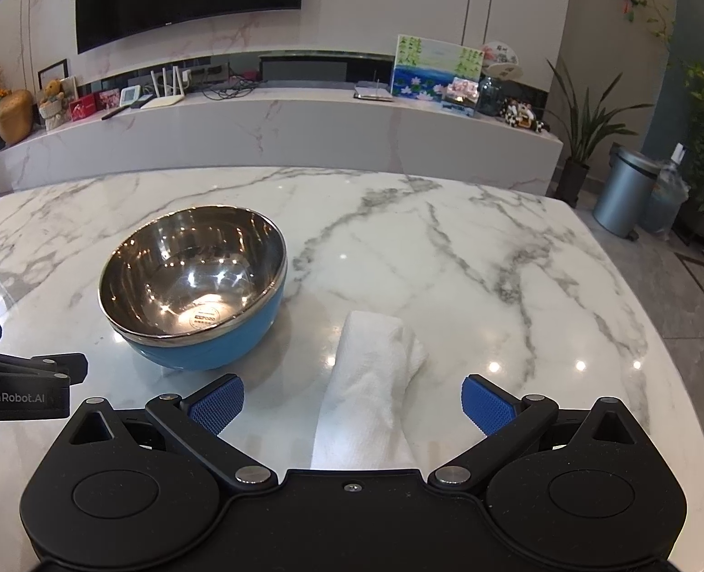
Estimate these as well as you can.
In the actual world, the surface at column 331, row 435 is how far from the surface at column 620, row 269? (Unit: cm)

Approximately 147.2 cm

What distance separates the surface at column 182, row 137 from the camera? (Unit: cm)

Approximately 126.2 cm

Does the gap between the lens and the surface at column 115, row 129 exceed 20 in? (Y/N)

Y

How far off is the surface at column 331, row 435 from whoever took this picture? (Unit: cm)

Approximately 17.9 cm

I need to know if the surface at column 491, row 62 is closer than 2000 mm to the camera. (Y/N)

Y

